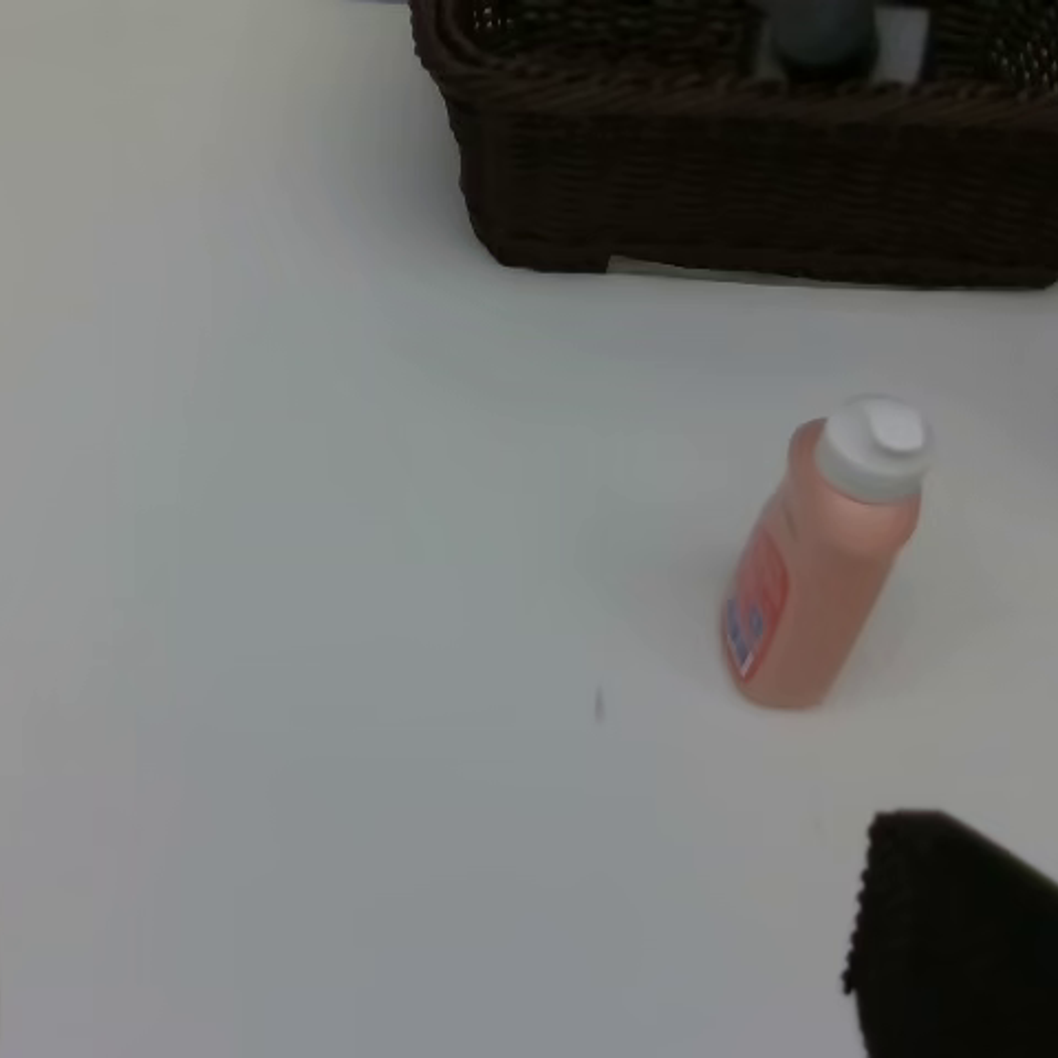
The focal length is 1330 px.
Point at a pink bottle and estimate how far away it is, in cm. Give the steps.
Location: (821, 569)
Endpoints: (757, 521), (888, 579)
Span in the image = √((888 - 757)² + (579 - 521)²) = 143 px
Actual span ≈ 3.9 cm
Depth = focal length × actual span / span in the image = 1330 × 3.9 / 143 = 36.3 cm
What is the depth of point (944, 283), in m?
0.524
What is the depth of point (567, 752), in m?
0.402
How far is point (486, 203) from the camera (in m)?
0.510
